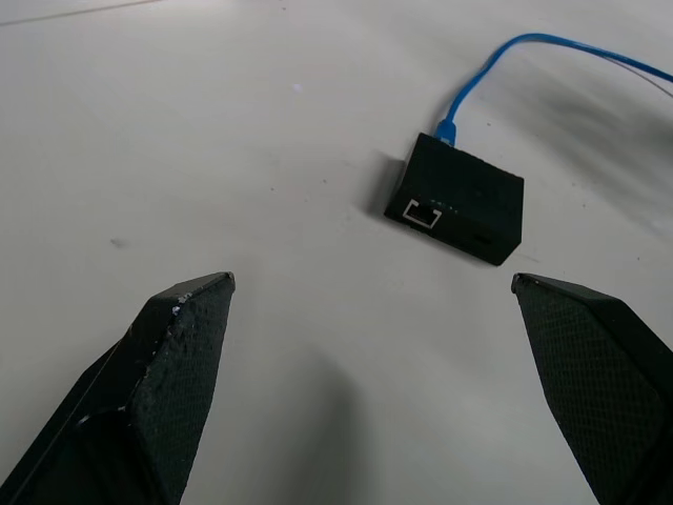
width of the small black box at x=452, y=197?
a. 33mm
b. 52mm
b. 52mm
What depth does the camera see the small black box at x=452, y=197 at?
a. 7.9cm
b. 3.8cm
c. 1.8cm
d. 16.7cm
d. 16.7cm
